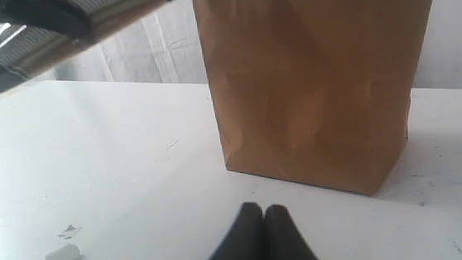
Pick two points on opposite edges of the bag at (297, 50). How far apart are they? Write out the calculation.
True span ≈ 25.2 cm
Edge pixels: (198, 33), (415, 71)
Apparent span = √((415 - 198)² + (71 - 33)²) = 220 px
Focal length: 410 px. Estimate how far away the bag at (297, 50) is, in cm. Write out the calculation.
Depth = focal length × true span / apparent span = 410 × 25.2 / 220 = 47.0 cm
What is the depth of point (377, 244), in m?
0.40
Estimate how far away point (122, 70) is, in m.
1.24
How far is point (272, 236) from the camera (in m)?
0.10
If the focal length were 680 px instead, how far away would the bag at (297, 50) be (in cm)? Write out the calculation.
Depth = focal length × true span / apparent span = 680 × 25.2 / 220 = 77.9 cm
